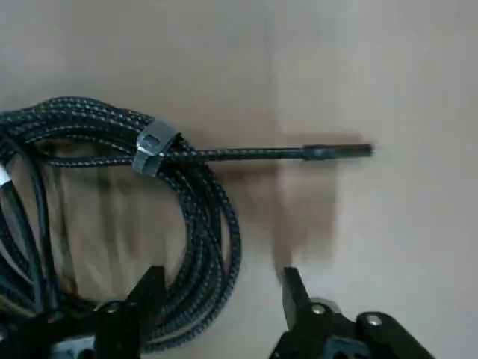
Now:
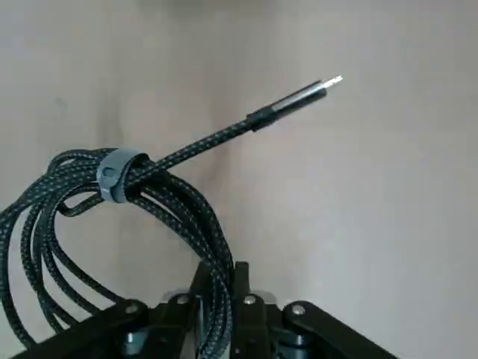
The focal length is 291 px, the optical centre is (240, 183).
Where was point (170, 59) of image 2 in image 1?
out of view
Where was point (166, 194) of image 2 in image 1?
moved
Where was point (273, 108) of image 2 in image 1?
moved
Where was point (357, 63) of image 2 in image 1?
out of view
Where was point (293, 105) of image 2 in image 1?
moved
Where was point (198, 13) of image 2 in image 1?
out of view
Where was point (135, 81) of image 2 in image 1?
out of view
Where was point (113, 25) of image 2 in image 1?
out of view
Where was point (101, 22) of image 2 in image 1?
out of view
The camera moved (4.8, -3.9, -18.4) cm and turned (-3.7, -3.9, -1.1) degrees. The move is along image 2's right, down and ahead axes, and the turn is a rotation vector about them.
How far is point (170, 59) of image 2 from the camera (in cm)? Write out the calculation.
In image 1: out of view, so can't triangulate
Estimated depth ≈ 28.5 cm
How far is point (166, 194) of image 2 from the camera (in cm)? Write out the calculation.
In image 1: it moved, so can't triangulate
Estimated depth ≈ 14.9 cm
